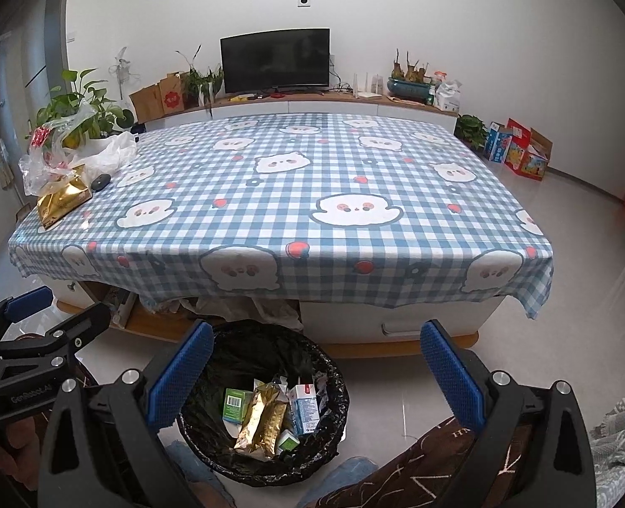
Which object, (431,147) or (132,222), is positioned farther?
(431,147)

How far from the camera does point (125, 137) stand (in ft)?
1.775

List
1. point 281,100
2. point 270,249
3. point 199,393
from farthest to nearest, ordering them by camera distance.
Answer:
point 281,100 > point 199,393 > point 270,249

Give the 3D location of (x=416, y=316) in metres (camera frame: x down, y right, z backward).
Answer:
(0.119, 0.196, -0.450)

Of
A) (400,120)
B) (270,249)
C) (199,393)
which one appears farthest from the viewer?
(400,120)

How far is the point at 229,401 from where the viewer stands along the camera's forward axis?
1.560 ft

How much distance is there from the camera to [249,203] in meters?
0.365

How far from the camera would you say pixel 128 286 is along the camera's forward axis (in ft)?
1.171

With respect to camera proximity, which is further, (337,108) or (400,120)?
(337,108)

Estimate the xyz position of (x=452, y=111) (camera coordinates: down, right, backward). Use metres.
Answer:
(-0.974, 0.950, -1.383)

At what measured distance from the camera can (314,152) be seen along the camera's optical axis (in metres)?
0.493

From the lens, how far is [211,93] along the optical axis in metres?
1.416

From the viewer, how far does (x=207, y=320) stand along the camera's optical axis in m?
0.550

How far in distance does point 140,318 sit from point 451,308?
730 millimetres

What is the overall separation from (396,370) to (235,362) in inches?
16.69

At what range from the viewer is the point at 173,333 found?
0.535m

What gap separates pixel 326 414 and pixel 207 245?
1.010 ft

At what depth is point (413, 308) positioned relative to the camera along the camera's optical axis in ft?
1.420

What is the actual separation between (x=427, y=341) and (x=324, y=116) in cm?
74.9

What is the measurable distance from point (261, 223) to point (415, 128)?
0.578m

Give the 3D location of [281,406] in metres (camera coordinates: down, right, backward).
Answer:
(0.330, -0.068, -0.485)

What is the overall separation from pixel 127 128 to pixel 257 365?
1.952m

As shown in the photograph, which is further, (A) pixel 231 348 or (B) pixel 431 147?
(B) pixel 431 147
